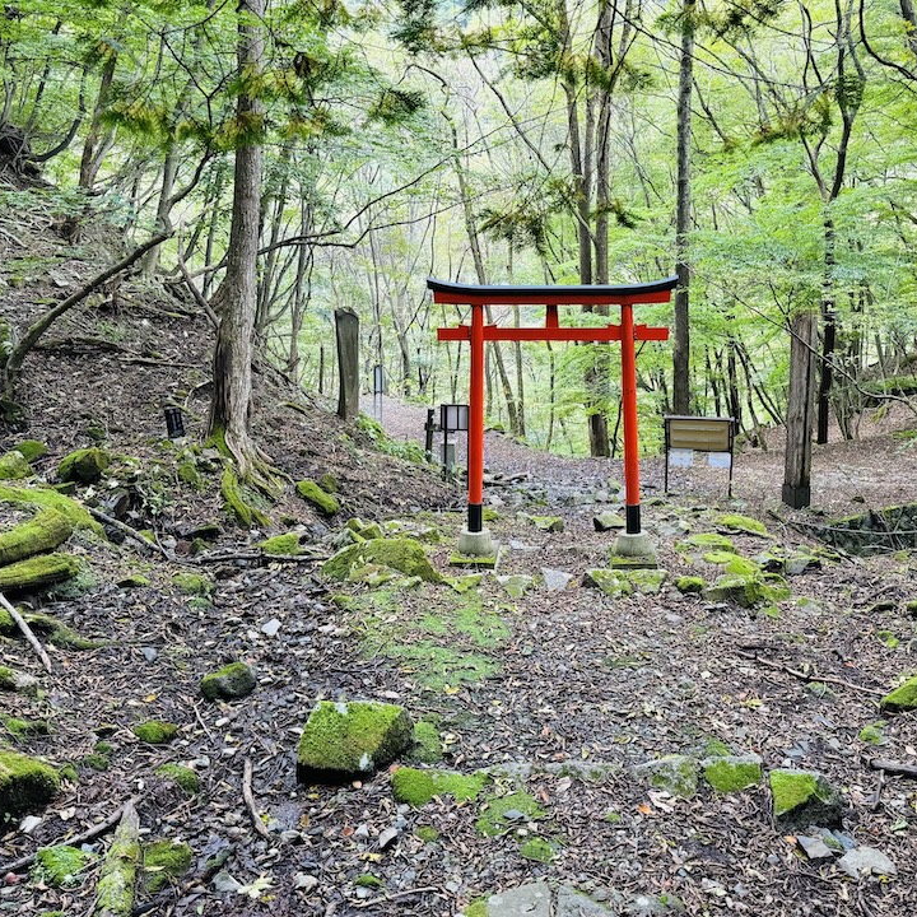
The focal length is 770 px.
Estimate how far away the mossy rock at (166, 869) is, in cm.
288.7
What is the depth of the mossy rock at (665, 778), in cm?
348.8
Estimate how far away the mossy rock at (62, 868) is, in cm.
275.4
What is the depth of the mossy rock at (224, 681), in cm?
424.2
